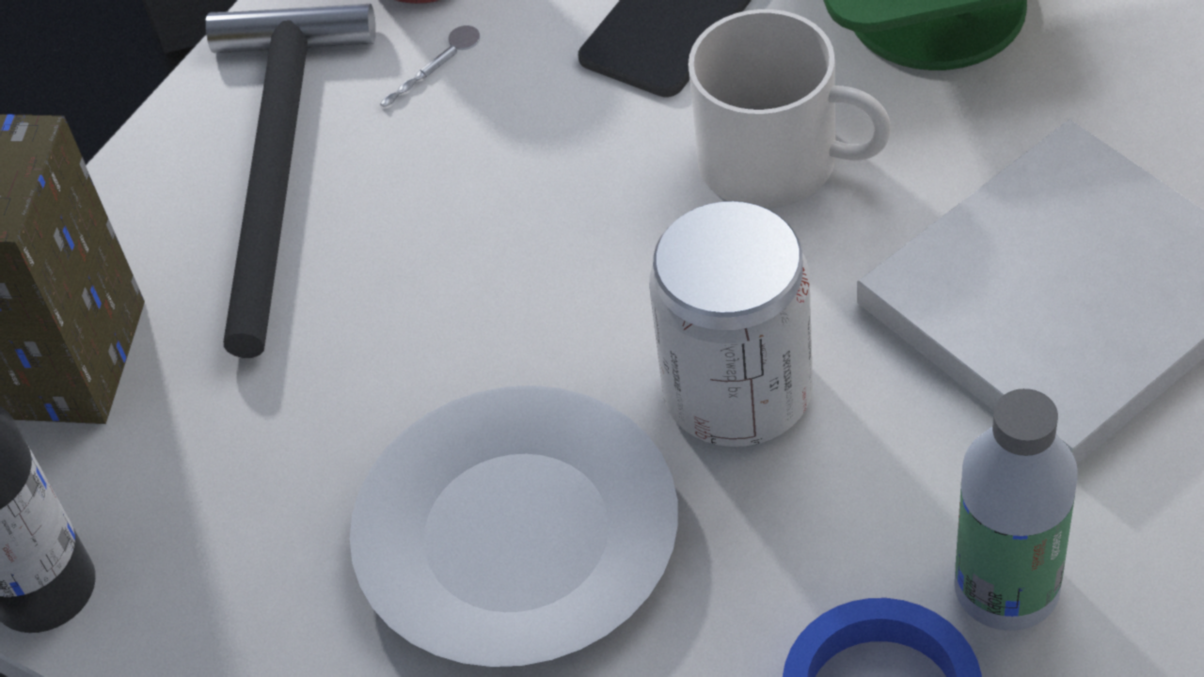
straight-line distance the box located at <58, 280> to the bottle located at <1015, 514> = 0.5m
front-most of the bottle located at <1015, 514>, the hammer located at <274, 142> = the bottle
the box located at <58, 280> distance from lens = 1.2m
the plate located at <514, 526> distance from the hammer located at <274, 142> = 0.3m
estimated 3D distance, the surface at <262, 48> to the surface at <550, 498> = 0.4m
